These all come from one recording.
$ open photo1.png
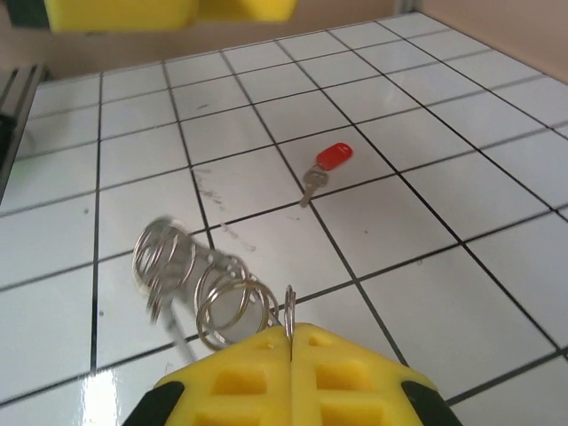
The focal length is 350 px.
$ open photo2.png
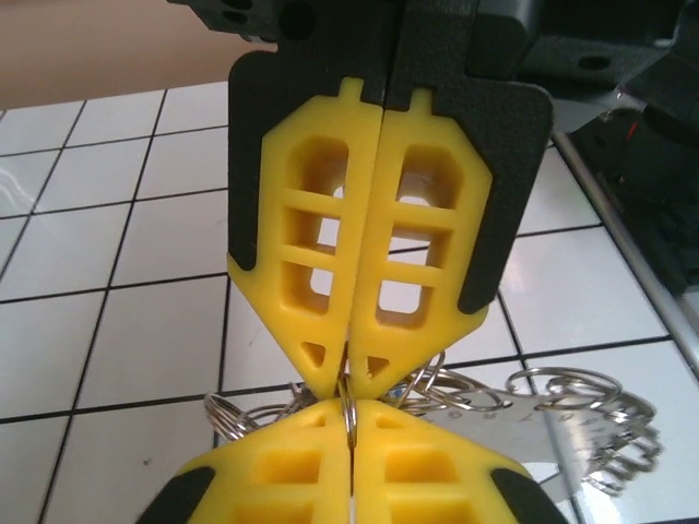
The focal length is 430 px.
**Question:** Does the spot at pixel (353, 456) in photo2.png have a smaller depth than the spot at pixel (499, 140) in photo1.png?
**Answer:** Yes

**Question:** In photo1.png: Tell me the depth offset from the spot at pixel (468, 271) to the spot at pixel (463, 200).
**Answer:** ~0.053 m

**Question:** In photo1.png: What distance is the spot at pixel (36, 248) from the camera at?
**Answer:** ~0.320 m

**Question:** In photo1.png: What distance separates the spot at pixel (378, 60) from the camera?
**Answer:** ~0.546 m

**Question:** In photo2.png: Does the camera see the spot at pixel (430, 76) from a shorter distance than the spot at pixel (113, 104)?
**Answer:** Yes

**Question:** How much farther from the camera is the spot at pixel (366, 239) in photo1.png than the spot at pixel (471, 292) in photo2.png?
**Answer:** 0.226 m

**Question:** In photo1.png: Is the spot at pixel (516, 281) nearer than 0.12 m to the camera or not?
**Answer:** No

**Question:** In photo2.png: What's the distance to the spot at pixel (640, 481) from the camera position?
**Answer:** ~0.234 m

